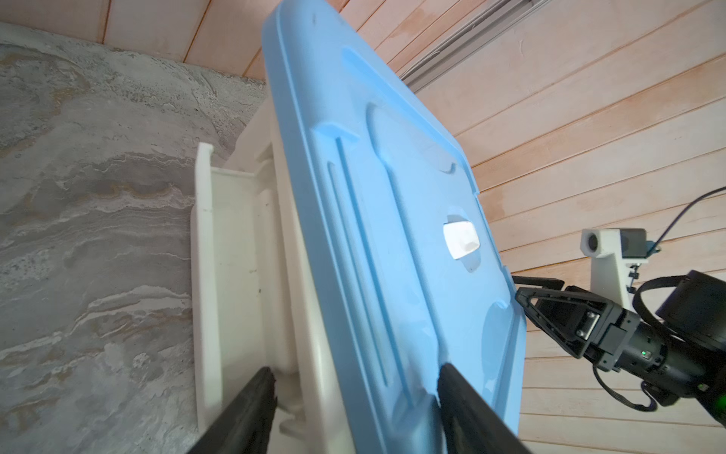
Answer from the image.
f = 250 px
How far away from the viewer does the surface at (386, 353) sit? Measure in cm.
approximately 8.5 cm
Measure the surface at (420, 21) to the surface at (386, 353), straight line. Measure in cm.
approximately 47.9 cm
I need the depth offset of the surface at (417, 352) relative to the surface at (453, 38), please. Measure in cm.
approximately -37.9 cm
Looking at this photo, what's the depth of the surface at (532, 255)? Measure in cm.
approximately 54.9 cm
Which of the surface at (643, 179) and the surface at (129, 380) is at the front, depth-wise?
the surface at (129, 380)
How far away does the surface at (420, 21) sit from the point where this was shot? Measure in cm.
approximately 39.9 cm
